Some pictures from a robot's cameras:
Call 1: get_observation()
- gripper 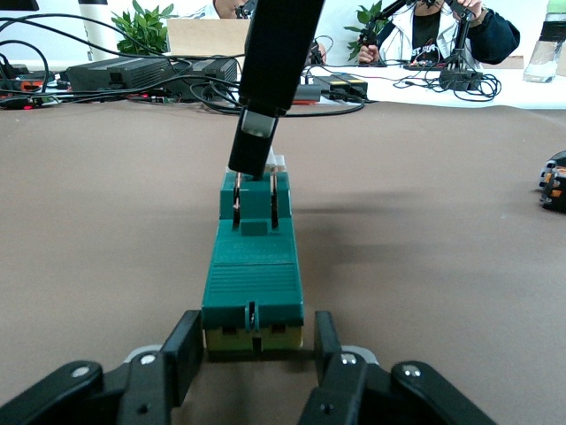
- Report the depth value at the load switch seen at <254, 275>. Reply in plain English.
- It's about 15.9 cm away.
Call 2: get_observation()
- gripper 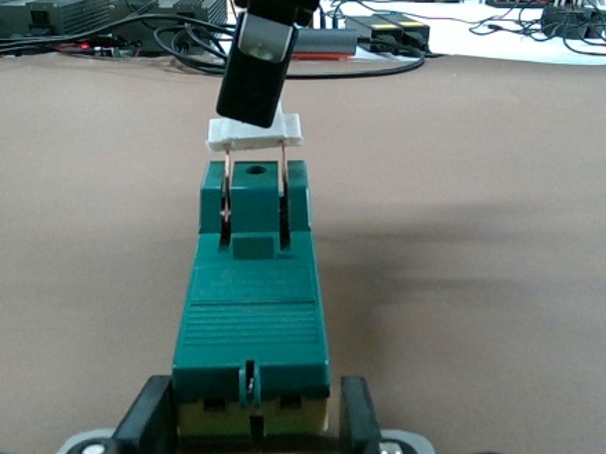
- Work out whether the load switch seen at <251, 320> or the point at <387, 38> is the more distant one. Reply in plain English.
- The point at <387, 38> is farther.
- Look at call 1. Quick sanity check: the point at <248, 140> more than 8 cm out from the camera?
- yep
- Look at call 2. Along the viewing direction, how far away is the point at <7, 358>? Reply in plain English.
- About 18.6 cm.
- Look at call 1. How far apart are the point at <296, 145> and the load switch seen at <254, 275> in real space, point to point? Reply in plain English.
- ~28.3 cm
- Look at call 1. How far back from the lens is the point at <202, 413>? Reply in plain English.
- Close to 13.2 cm.
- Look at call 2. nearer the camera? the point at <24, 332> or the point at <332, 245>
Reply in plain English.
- The point at <24, 332> is closest.
